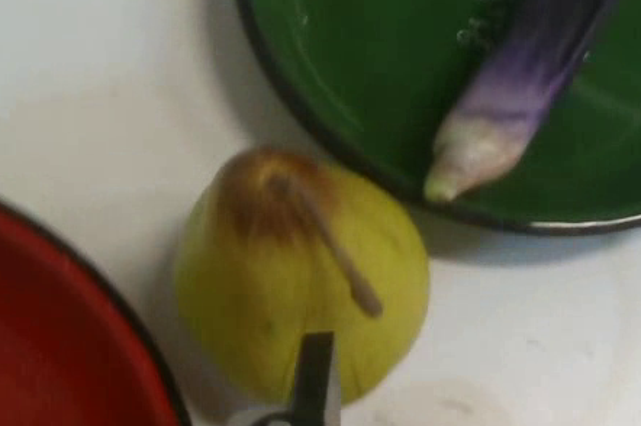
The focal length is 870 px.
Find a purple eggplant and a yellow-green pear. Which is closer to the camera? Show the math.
Purple eggplant: pixel (553, 42), depth: about 31.2 cm
Yellow-green pear: pixel (299, 274), depth: about 22.4 cm
Comparison: 22.4 < 31.2
Answer: yellow-green pear
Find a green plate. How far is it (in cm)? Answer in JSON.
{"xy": [335, 28], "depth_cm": 34.0}
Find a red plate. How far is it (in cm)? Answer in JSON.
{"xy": [3, 403], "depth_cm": 27.6}
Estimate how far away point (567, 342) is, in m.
0.310
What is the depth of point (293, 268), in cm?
22.3
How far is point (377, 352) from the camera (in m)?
0.251
